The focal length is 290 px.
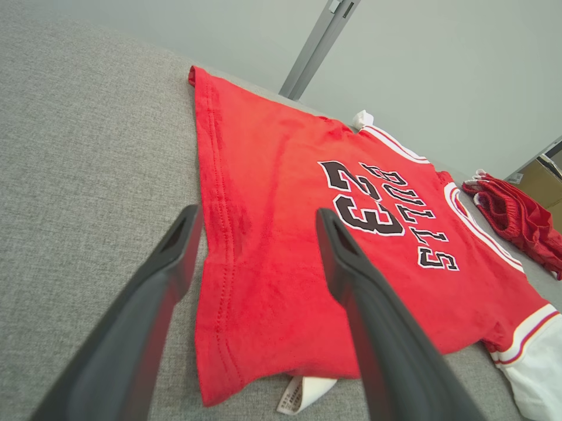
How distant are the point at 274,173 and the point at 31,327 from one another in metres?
0.192

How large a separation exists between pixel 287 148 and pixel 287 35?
1.572 ft

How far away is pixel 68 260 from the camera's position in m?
0.134

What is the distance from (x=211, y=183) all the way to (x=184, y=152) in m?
0.043

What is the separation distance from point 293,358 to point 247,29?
664 mm

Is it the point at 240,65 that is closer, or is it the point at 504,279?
the point at 504,279

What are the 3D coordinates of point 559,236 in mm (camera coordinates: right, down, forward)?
(415, 39, 452)

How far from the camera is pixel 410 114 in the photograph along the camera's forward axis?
876mm

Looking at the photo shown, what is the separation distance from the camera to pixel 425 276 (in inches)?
10.60

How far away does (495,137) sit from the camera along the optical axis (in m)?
1.007

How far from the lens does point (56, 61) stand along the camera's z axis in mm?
215

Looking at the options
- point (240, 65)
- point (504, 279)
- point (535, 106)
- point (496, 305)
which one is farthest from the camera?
point (535, 106)

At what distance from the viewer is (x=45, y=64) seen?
0.205 meters

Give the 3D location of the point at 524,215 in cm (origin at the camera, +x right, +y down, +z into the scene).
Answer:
(35.8, 0.7, 44.6)

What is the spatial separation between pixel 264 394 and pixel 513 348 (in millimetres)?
231

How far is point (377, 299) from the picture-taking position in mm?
71

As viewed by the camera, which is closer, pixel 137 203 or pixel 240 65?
pixel 137 203

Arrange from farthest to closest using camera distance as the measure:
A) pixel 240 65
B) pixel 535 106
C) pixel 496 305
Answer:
pixel 535 106 > pixel 240 65 > pixel 496 305

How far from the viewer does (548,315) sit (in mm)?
294

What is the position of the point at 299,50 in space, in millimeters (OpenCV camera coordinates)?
(45, -380, 668)

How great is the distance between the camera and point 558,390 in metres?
0.269

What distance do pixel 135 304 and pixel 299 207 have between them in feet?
0.615

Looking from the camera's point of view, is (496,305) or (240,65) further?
(240,65)
